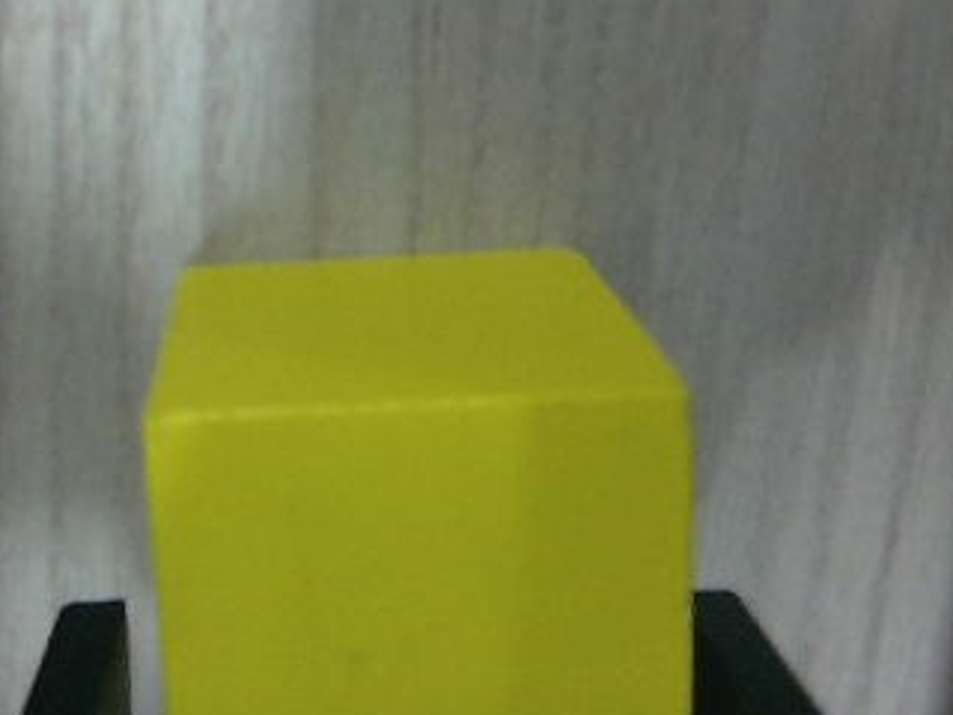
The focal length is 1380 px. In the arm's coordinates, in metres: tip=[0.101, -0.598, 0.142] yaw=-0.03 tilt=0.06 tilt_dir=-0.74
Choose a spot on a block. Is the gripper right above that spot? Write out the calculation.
Block: at (418, 555)
Spot straight below the gripper: (398, 664)
Offset right in the image ≈ -0.002 m
Offset up in the image ≈ 0.028 m
Image right, in the arm's axes = (cos(yaw), sin(yaw)) = (cos(-0.03), sin(-0.03)) = (1.000, -0.030)
Image up, in the arm's axes = (-sin(yaw), cos(yaw)) = (0.030, 1.000)
Move = offset right × image right + offset up × image up = -0.002 × (1.000, -0.030) + 0.028 × (0.030, 1.000) = (-0.001, 0.028) m
New position = tip + move = (0.101, -0.598) + (-0.001, 0.028) = (0.100, -0.570) m
Length of the move = √((-0.001)² + 0.028²) = 0.028 m
Lined up (within 0.02 m)? 0.028 ≥ 0.02, so no
